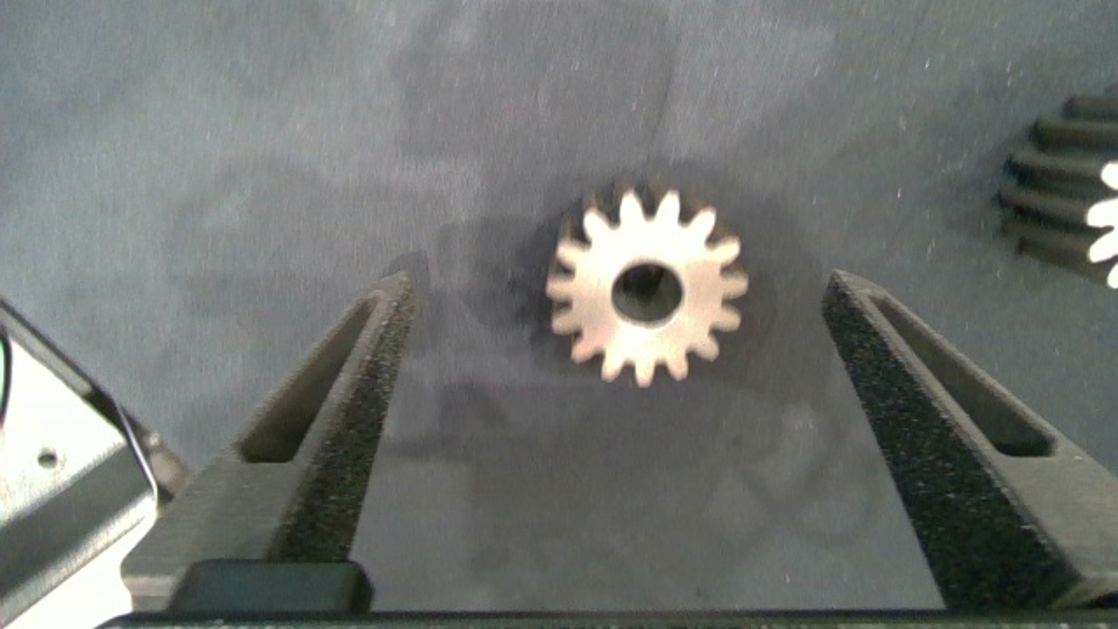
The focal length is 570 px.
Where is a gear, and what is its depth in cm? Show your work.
Position in the image: (657, 254)
Edges: (547, 289), (746, 289)
Apparent size = 746 - 547 = 199 px
Physical size ≈ 4.2 cm
Depth = focal length · physical size / apparent size = 570 · 4.2 / 199 = 12.0 cm
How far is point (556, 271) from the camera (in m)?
0.122
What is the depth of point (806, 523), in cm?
17.0
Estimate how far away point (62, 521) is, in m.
0.222
